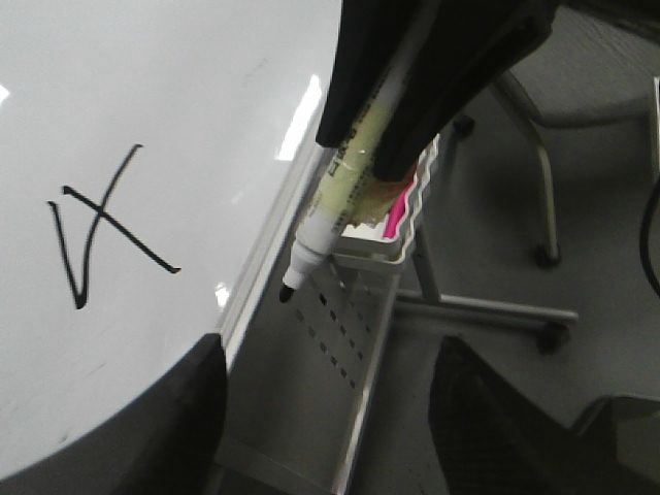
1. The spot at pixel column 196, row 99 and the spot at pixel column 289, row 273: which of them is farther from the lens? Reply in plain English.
The spot at pixel column 196, row 99, by depth.
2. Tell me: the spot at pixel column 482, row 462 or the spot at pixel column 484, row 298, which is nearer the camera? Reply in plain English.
The spot at pixel column 482, row 462, by the look of it.
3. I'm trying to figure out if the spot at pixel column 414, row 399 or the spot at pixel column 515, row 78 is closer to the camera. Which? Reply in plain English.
The spot at pixel column 515, row 78 is nearer the lens.
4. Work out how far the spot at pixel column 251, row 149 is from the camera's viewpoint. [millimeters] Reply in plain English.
That's 370mm.
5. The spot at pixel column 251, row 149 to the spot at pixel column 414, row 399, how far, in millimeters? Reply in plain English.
Around 908mm.
